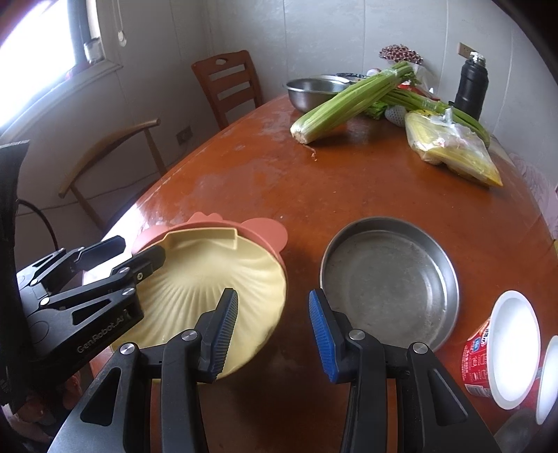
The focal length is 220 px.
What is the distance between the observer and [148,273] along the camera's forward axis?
0.442 ft

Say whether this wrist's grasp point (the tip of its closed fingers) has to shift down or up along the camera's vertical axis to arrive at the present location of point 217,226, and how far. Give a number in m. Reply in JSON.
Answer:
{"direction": "up", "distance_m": 0.048}

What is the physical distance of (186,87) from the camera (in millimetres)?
889

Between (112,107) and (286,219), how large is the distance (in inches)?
36.88

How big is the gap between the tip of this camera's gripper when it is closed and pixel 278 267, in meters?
0.033

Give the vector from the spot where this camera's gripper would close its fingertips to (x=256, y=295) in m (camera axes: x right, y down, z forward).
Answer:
(-0.016, 0.006, 0.029)

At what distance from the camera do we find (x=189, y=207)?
25.7 cm

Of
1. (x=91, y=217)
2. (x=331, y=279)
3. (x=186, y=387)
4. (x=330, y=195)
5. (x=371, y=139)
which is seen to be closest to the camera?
(x=186, y=387)

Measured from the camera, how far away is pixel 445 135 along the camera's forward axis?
0.242 m

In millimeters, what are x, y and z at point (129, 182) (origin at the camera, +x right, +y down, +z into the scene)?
(-667, -255, 795)

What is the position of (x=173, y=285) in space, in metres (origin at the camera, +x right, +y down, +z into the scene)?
(-0.092, 0.042, 0.175)

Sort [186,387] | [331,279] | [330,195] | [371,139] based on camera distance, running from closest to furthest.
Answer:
[186,387]
[331,279]
[330,195]
[371,139]

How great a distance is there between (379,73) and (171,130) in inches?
40.21

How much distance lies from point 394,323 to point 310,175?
208 millimetres

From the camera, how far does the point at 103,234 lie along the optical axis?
70.3cm

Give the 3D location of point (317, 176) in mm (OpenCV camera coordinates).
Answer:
(57, -83, 275)

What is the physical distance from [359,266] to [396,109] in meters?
0.406

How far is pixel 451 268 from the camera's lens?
0.504ft

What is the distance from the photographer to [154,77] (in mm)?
686

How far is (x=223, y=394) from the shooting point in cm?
13.0

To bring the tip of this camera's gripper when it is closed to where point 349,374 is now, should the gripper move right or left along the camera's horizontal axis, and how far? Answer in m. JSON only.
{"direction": "right", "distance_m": 0.026}

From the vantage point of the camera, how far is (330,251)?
6.97 inches

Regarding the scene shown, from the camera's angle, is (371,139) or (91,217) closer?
(371,139)

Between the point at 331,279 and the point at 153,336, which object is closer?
the point at 153,336

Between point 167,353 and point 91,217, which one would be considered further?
point 91,217

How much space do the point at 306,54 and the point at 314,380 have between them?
4.047 ft

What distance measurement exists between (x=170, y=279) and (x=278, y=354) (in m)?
0.115
